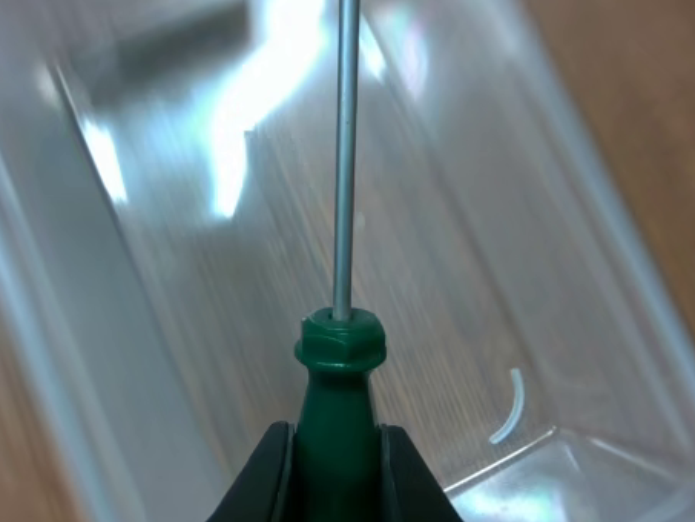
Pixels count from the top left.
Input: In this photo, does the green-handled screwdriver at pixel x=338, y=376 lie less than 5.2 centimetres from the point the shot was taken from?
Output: no
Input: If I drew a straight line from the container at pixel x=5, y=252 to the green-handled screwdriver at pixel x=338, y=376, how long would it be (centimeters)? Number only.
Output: 22.9
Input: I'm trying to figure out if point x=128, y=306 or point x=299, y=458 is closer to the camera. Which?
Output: point x=299, y=458
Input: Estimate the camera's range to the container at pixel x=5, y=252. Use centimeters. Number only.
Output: 23.9
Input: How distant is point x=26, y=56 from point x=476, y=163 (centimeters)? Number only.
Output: 24.0
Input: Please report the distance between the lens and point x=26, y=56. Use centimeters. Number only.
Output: 25.3
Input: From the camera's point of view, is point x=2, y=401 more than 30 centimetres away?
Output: no
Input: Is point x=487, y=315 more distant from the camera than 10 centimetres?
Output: yes
